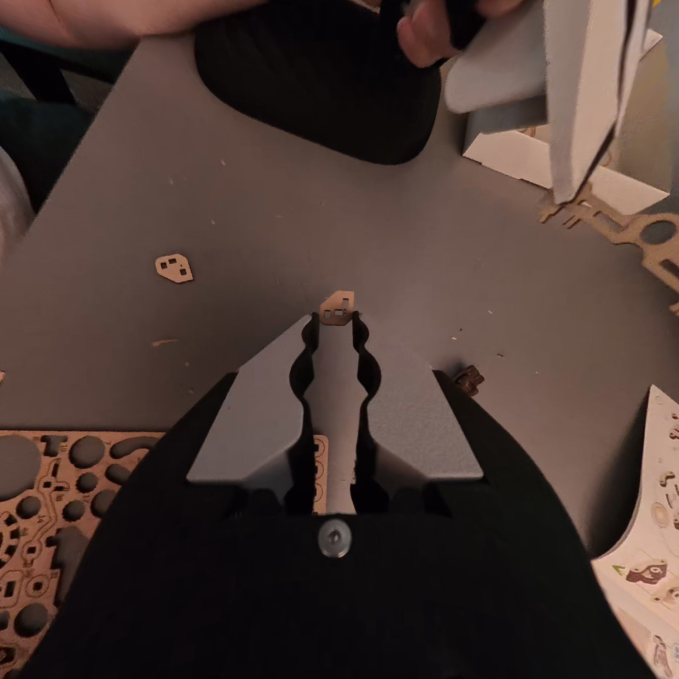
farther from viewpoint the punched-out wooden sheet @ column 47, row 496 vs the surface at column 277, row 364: the punched-out wooden sheet @ column 47, row 496
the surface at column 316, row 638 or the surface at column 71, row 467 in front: the surface at column 316, row 638
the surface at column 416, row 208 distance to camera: 22.5 centimeters
